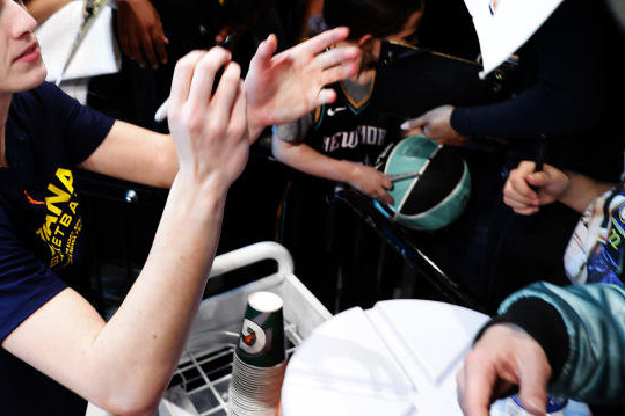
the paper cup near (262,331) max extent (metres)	0.10
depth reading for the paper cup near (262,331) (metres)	1.23
